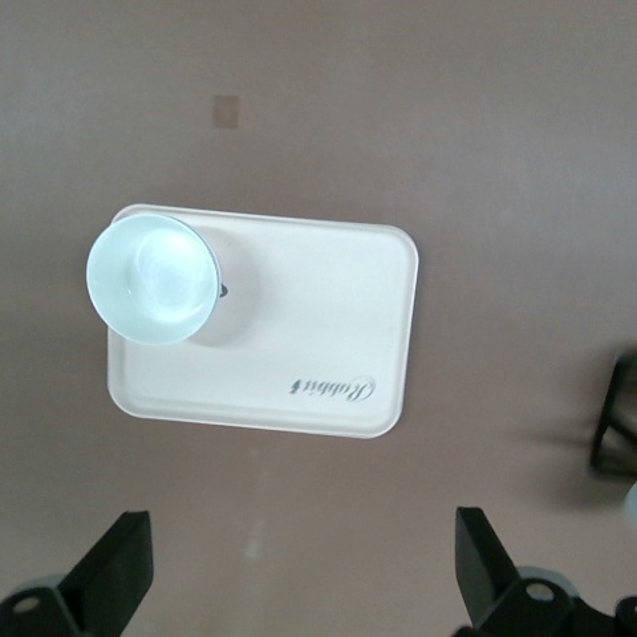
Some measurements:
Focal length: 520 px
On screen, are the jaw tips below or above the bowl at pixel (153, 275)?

below

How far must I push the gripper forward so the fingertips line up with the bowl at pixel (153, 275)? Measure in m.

about 0.35 meters

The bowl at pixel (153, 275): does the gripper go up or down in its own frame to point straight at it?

up

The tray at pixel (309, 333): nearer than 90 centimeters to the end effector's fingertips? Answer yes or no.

yes

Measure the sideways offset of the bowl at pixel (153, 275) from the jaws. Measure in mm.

172 millimeters left

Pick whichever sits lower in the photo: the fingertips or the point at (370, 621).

the point at (370, 621)

